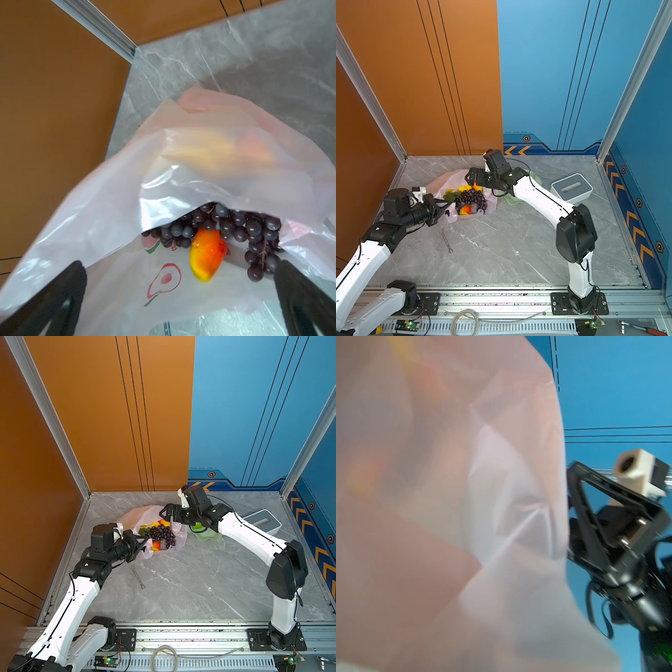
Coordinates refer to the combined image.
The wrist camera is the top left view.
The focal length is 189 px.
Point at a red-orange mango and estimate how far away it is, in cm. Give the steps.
Pixel: (206, 255)
Edges: (191, 247), (222, 262)
Apparent size = √((222 - 191)² + (262 - 247)²) = 34 px
True size ≈ 4.8 cm
Depth = focal length × true size / apparent size = 189 × 4.8 / 34 = 26.7 cm
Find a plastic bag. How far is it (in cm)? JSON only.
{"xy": [210, 180], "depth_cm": 13.9}
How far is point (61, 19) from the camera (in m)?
0.476
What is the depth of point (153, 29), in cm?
51.9
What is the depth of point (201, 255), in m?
0.266
